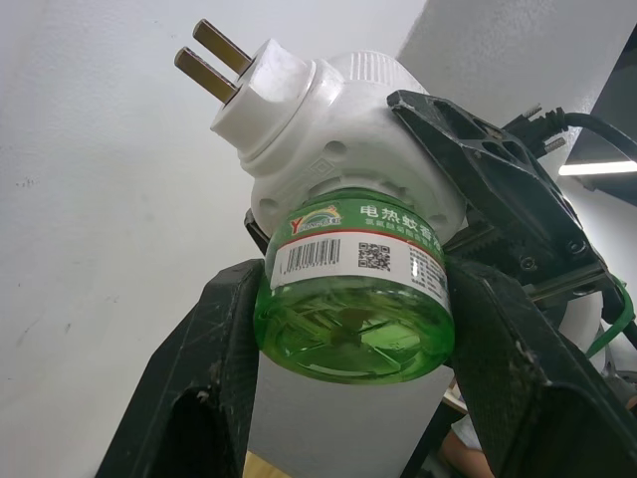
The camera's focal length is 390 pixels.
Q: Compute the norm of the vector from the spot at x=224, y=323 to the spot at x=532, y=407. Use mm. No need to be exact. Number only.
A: 51
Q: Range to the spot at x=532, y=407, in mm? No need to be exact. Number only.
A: 59
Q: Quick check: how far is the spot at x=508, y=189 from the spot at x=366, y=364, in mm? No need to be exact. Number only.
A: 56
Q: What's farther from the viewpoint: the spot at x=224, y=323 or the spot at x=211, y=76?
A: spot at x=211, y=76
